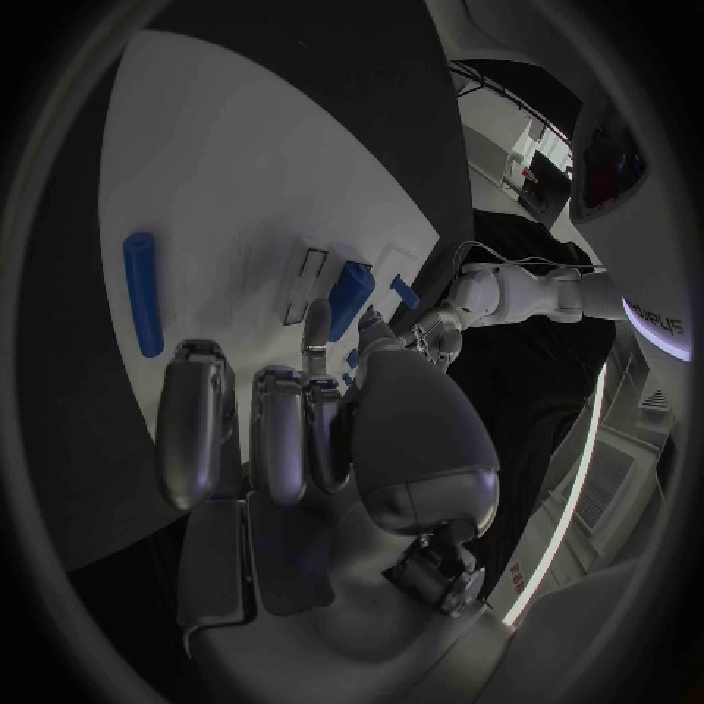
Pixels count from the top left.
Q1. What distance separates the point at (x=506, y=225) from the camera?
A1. 100.0cm

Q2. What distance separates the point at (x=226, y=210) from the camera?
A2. 7.3cm

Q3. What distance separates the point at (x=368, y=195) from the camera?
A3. 13.4cm

